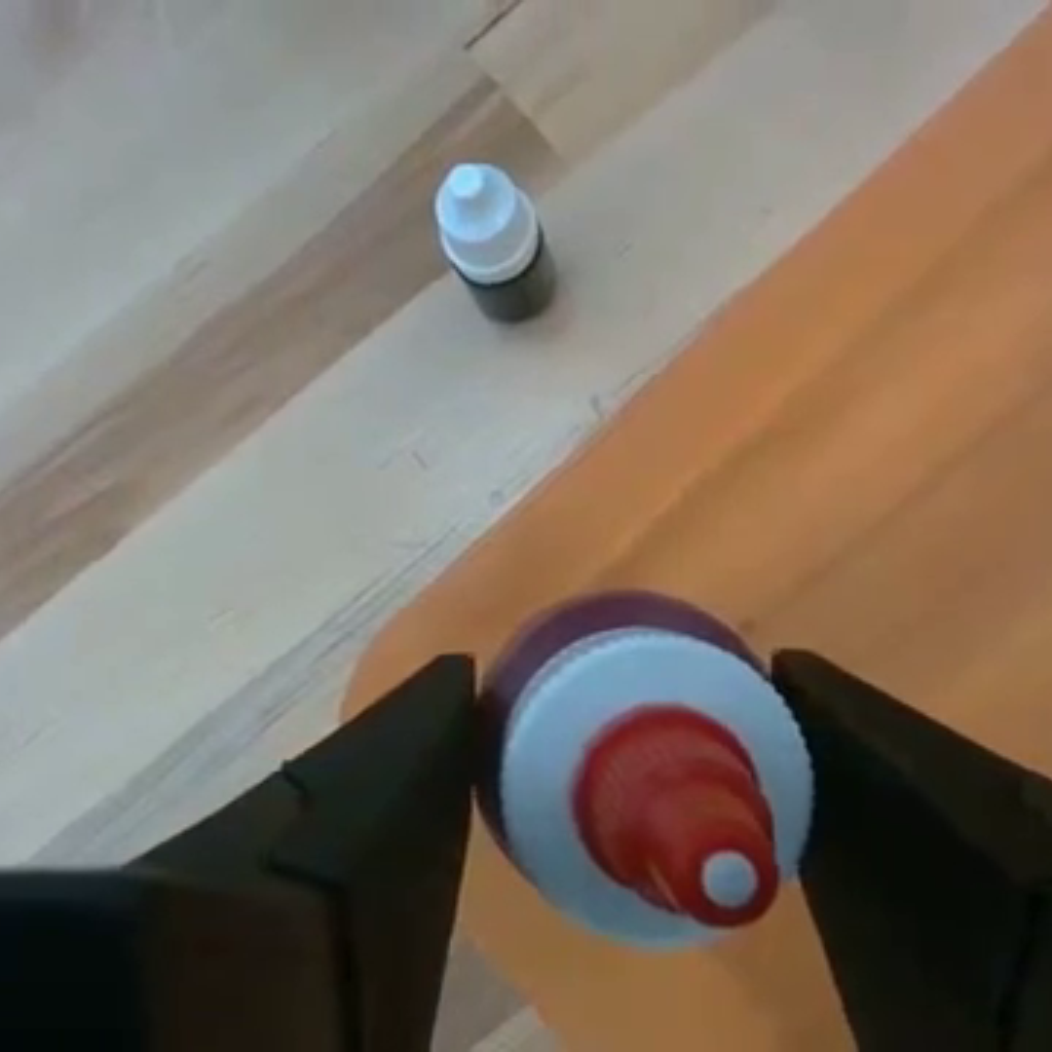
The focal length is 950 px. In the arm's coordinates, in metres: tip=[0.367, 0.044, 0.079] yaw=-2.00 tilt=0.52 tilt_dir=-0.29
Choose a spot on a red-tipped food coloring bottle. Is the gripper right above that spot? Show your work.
Red-tipped food coloring bottle: pixel (641, 772)
Going straight down, the gripper lands at: (631, 701)
Offset right in the image ≈ 0.001 m
Offset up in the image ≈ -0.005 m
Image right, in the arm's axes = (cos(yaw), sin(yaw)) = (cos(-2.00), sin(-2.00)) = (-0.416, -0.909)
Image up, in the arm's axes = (-sin(yaw), cos(yaw)) = (0.909, -0.416)
Move = offset right × image right + offset up × image up = 0.001 × (-0.416, -0.909) + (-0.005) × (0.909, -0.416) = (-0.005, 0.001) m
Goal = tip + move = (0.367, 0.044) + (-0.005, 0.001) = (0.362, 0.045) m
Length of the move = √((-0.005)² + 0.001²) = 0.005 m
Lined up (within 0.02 m)? 0.005 < 0.02, so yes
